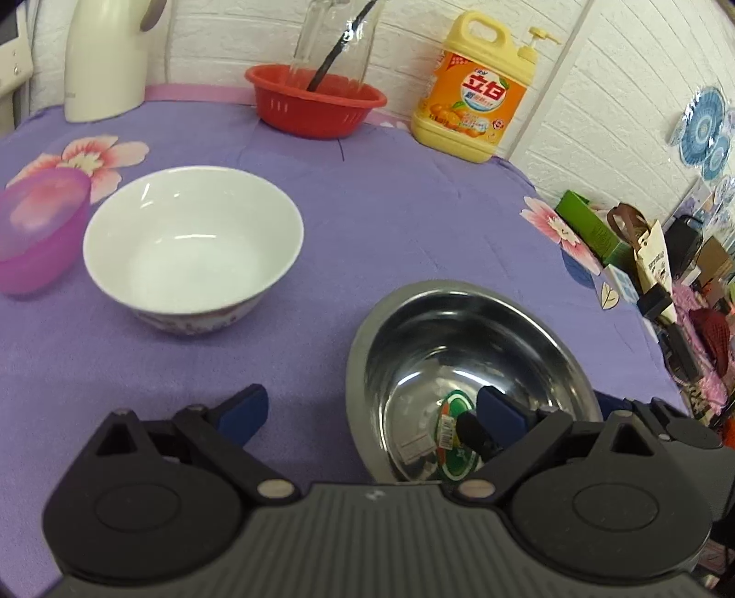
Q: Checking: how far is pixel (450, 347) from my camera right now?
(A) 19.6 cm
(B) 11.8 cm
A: (A)
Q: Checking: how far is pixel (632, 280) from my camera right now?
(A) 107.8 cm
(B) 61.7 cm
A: (B)
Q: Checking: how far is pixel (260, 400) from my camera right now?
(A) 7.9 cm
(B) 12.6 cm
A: (B)
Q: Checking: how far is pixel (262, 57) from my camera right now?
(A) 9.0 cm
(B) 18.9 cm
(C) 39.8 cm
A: (C)
